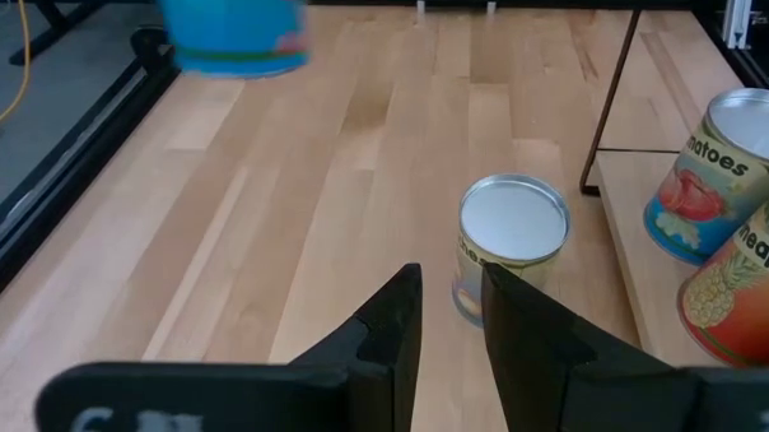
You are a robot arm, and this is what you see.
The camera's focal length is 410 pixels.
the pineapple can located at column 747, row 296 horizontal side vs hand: right
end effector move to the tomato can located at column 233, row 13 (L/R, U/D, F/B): left 0.087 metres, then up 0.074 metres, then forward 0.098 metres
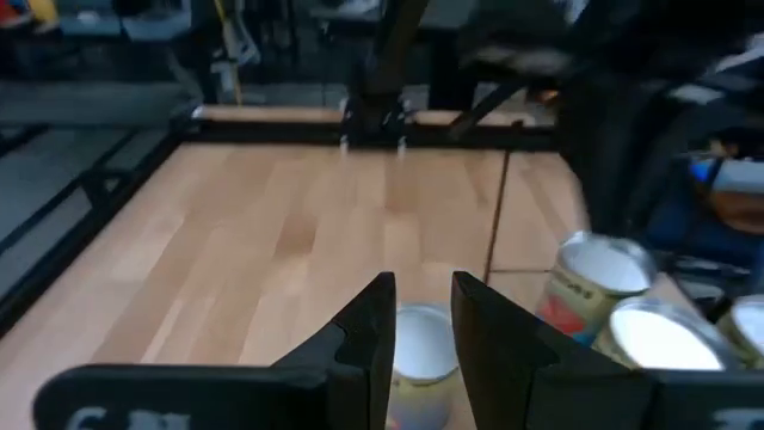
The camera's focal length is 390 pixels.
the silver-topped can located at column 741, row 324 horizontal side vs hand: right
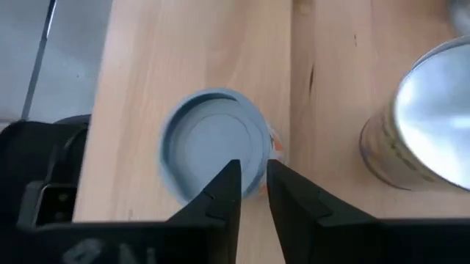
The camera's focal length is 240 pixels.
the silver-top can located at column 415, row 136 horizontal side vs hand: right
